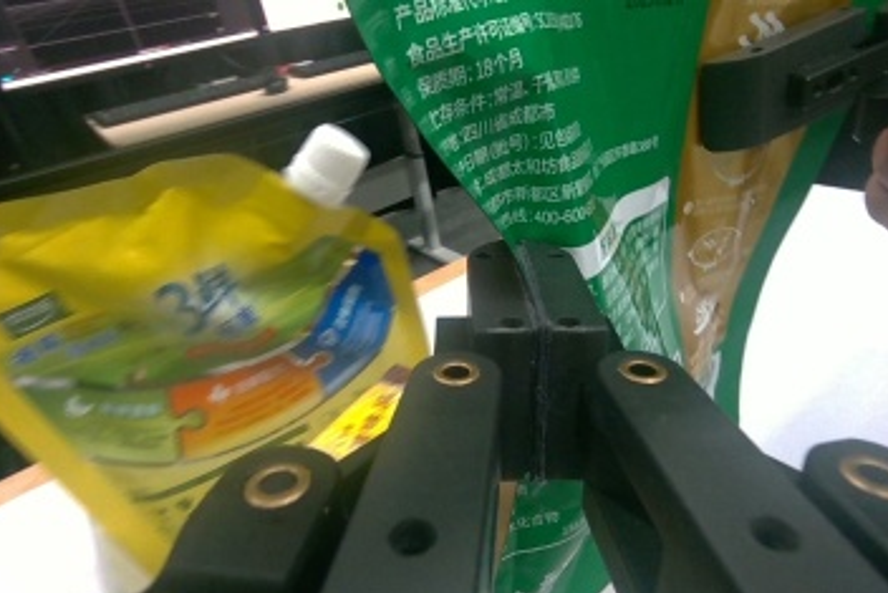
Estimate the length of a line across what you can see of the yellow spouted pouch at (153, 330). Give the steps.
Actual span ~ 13.8 cm
Opposite edges: (0, 428), (350, 207)
Span in the image = sqrt((350 - 0)**2 + (428 - 207)**2) = 414 px
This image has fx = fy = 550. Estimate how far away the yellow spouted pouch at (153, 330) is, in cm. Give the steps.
Depth = focal length * actual span / span in the image = 550 * 13.8 / 414 = 18.3 cm
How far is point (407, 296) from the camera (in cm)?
23.8
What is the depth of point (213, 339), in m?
0.201
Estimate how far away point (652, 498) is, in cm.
5.9
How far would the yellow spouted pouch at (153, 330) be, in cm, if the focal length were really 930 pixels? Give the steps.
Depth = focal length * actual span / span in the image = 930 * 13.8 / 414 = 31.0 cm
